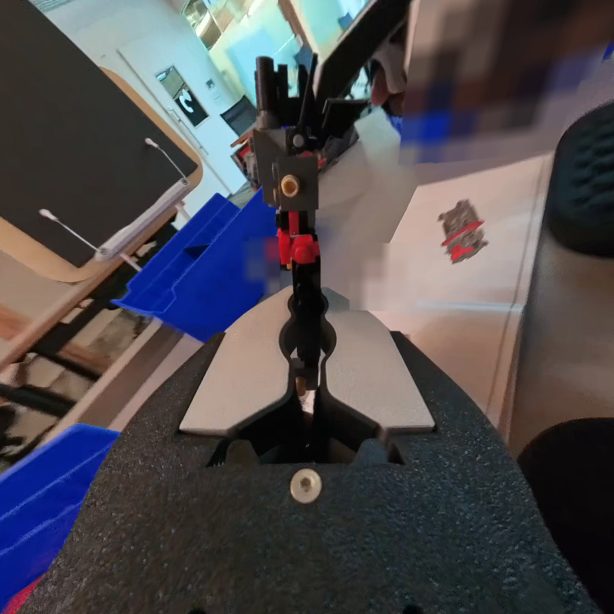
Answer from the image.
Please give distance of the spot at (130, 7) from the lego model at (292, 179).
Around 610.9 centimetres.
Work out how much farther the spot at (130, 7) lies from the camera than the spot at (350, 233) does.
Around 332.8 centimetres.
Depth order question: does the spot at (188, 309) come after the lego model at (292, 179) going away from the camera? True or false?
True.
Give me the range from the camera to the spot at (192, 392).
Around 7.3 centimetres.
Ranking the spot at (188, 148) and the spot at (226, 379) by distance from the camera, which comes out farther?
The spot at (188, 148).
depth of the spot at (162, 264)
Around 45.4 centimetres.
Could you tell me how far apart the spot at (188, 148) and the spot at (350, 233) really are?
Around 39.8 centimetres.
